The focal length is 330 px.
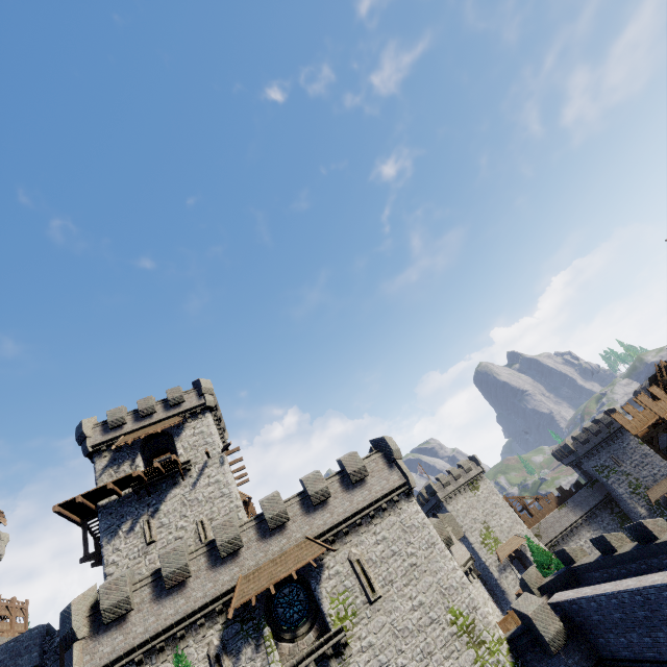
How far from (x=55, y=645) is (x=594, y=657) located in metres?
37.2

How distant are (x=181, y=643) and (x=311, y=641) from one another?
6692 mm

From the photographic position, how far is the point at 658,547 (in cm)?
1683

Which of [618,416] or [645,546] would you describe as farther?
[618,416]

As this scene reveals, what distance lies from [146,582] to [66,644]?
4040 millimetres

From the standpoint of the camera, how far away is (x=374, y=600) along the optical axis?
62.4 ft

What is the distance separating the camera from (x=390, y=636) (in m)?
18.1

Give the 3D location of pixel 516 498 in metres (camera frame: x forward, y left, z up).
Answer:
(57.91, -31.76, -28.68)

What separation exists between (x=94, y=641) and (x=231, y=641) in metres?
6.79

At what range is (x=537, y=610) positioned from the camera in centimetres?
1794

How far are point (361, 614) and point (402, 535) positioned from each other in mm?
4888

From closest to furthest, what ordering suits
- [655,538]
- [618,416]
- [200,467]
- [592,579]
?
[655,538] → [592,579] → [200,467] → [618,416]

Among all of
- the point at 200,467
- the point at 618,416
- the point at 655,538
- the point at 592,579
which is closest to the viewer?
the point at 655,538

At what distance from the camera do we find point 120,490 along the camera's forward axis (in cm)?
2659

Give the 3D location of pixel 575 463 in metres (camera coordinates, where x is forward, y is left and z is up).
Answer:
(60.59, -44.03, -23.57)

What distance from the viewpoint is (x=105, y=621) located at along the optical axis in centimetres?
1711

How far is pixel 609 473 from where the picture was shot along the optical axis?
54.8m

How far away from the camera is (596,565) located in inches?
800

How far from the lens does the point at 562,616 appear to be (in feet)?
59.9

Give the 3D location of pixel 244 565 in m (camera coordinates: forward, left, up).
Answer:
(19.42, 5.19, -13.50)

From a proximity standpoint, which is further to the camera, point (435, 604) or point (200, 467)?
point (200, 467)

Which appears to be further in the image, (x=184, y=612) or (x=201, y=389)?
(x=201, y=389)

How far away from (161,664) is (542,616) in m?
19.9
